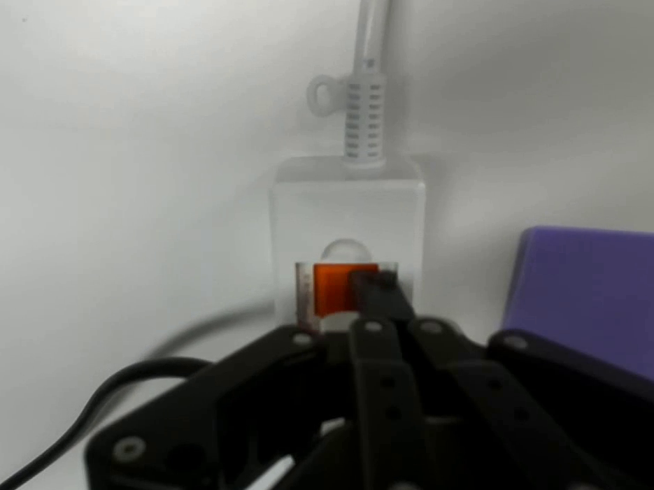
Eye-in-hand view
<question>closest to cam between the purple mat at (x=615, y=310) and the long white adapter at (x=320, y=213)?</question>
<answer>long white adapter</answer>
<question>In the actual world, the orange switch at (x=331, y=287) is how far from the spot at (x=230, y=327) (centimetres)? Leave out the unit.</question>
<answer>7.1</answer>
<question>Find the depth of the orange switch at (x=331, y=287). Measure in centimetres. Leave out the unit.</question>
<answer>17.3</answer>
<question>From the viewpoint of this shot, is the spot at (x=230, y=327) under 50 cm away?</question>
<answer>yes</answer>
